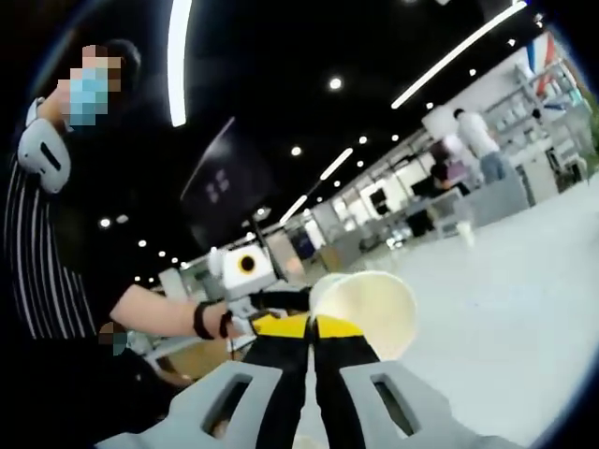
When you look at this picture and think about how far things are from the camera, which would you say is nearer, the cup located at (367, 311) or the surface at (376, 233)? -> the cup located at (367, 311)
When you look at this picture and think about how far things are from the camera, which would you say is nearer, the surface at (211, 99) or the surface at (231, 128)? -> the surface at (231, 128)
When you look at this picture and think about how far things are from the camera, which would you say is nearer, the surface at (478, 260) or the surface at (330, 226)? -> the surface at (478, 260)
